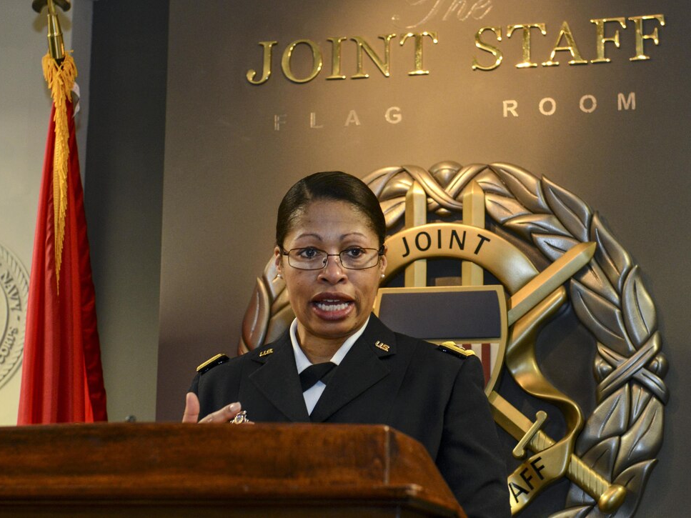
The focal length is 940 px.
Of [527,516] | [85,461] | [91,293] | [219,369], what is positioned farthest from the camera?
[91,293]

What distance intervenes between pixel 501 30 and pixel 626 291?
0.90m

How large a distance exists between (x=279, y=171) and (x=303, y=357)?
1398 millimetres

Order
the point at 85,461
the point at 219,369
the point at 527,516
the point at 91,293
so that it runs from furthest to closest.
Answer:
the point at 91,293, the point at 527,516, the point at 219,369, the point at 85,461

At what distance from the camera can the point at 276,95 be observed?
304 cm

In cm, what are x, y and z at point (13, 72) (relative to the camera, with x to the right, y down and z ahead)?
(-122, -68, 342)

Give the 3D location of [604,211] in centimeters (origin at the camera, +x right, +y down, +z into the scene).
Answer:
(75, -14, 271)

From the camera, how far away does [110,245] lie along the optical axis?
343cm

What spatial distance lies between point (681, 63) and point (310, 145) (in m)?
1.14

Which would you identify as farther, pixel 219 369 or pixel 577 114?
pixel 577 114

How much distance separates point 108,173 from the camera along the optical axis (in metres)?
3.46

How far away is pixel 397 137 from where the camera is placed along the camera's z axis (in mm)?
2914

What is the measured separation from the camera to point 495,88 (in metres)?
2.88

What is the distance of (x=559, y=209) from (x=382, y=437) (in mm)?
2143

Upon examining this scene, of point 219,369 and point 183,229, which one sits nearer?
point 219,369

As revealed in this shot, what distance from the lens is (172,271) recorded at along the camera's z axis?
3.00 metres

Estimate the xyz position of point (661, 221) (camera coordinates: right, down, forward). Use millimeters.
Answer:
(901, -106, 2677)

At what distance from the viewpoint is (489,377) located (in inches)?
104

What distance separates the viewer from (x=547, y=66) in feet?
9.36

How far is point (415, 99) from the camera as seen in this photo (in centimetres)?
292

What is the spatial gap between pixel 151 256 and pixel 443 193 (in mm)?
1188

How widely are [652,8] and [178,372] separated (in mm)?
1825

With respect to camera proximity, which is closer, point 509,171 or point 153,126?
point 509,171
